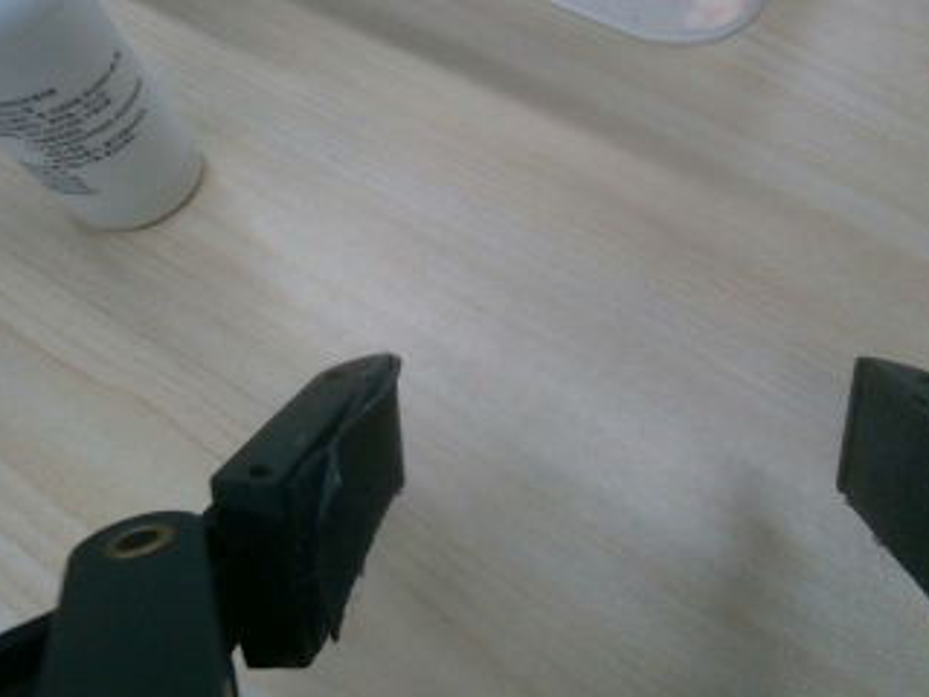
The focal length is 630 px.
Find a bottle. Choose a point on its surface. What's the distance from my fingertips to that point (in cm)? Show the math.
Where the fingertips would meet: pixel (612, 385), depth: about 11.2 cm
Bottle: pixel (85, 123), depth: about 11.4 cm
Forward = object depth - fingertip depth = 11.4 - 11.2 = 0.2 cm
Right of the fingertips: about -9.6 cm
Down from the fingertips: about -4.8 cm
Straight-line distance = sqrt(forward^2 + right^2 + down^2) = sqrt(0.2^2 + (-9.6)^2 + (-4.8)^2) = 10.7 cm
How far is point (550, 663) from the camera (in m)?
0.11
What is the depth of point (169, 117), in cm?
13.2
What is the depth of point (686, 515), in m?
0.12
